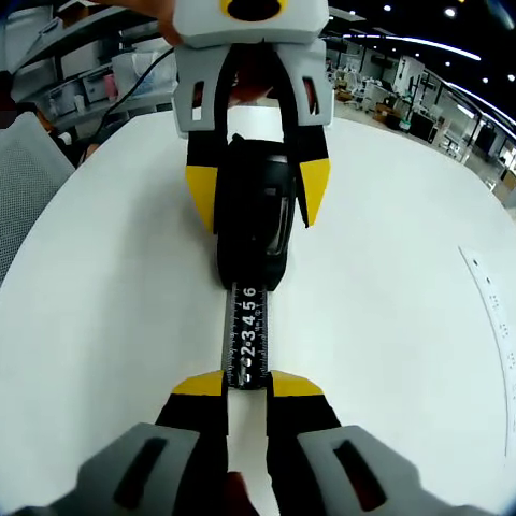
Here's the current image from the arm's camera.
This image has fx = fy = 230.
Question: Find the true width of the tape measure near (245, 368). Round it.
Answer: Approx. 2 centimeters

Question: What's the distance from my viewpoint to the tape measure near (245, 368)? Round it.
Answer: Approx. 12 centimeters

